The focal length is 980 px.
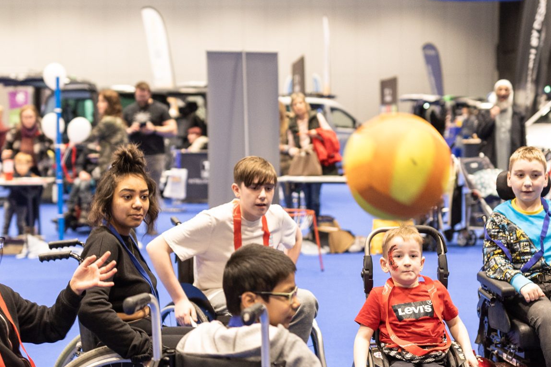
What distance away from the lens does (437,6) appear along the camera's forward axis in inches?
1078

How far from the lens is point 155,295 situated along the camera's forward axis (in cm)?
350

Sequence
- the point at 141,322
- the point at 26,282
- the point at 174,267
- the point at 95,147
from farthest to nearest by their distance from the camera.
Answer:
the point at 95,147 > the point at 26,282 > the point at 174,267 > the point at 141,322

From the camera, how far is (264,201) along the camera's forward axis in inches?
163

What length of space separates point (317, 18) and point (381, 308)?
77.4 ft

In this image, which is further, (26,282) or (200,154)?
(200,154)

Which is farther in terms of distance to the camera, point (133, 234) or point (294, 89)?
point (294, 89)

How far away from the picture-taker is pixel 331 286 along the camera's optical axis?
27.2 ft

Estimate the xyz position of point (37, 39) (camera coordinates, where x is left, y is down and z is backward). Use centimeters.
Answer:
(628, -380, -2656)

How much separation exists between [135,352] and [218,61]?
5.10 metres

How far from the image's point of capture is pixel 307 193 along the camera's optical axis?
1109cm

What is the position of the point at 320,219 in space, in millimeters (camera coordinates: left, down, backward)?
(-506, 409, -10990)

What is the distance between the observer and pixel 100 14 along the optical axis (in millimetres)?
26625

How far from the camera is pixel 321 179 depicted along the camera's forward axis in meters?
9.92

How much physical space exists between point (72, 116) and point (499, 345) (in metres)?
14.5

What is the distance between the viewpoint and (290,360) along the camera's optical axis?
253 cm

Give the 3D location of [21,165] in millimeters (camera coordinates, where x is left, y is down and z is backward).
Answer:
(2777, -196, -10922)

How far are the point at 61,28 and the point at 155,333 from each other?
24.8 m

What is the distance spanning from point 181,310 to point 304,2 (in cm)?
2379

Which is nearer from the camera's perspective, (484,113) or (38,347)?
(38,347)

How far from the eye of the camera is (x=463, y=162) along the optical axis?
10178 mm

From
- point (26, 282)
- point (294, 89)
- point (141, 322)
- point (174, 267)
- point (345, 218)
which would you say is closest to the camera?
point (141, 322)

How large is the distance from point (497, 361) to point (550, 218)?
0.66 metres
